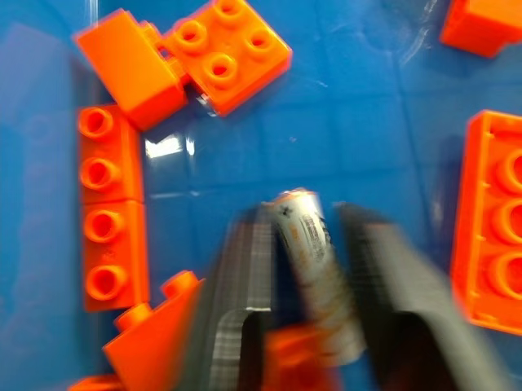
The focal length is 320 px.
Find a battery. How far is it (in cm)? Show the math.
Location: (325, 291)
Edge pixels: (289, 191), (350, 362)
Size in pixels = √((350 - 289)² + (362 - 191)²) = 182 px
Real size ≈ 4.8 cm
Distance from the camera = focal length · real size / size in pixels = 320 · 4.8 / 182 = 8.4 cm
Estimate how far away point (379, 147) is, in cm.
11.2
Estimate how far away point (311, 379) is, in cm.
8.5
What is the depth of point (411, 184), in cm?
10.8
